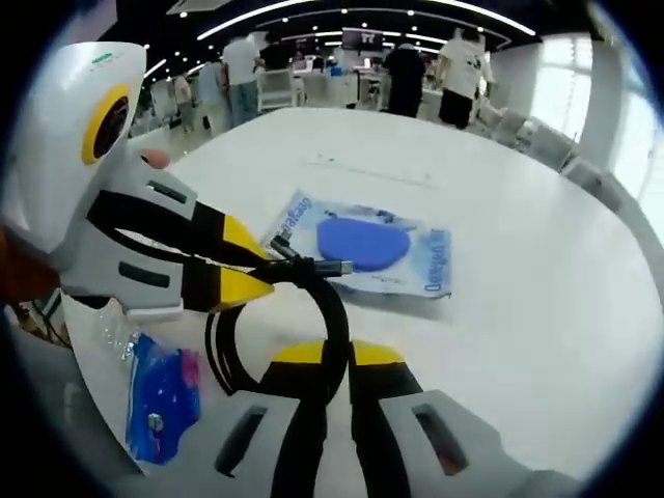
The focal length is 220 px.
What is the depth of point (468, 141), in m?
0.608
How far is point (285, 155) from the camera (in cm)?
46.4
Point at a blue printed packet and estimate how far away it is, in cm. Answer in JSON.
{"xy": [420, 274], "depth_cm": 20.5}
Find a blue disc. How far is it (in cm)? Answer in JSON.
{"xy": [375, 246], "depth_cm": 23.8}
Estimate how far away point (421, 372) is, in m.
0.156
